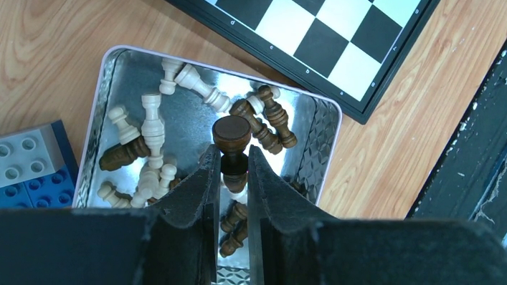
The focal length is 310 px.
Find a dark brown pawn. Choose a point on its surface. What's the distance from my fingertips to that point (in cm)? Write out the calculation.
Where the fingertips would meet: pixel (235, 152), depth ≈ 14.9 cm
Dark brown pawn: pixel (276, 114), depth ≈ 24.5 cm
Ahead = object depth - fingertip depth = 24.5 - 14.9 = 9.6 cm
Right of the fingertips ≈ 3.1 cm
Down from the fingertips ≈ -1.9 cm
Distance = √(ahead² + right² + down²) = √(9.6² + 3.1² + (-1.9)²) = 10.3 cm
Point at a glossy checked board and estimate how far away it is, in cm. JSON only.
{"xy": [323, 5], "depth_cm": 24.2}
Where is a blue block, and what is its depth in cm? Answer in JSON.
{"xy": [8, 197], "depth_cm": 22.0}
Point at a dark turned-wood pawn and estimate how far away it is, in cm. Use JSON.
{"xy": [231, 132], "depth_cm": 12.8}
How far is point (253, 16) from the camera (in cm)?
23.4
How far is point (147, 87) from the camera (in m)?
0.246
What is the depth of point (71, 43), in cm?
23.3
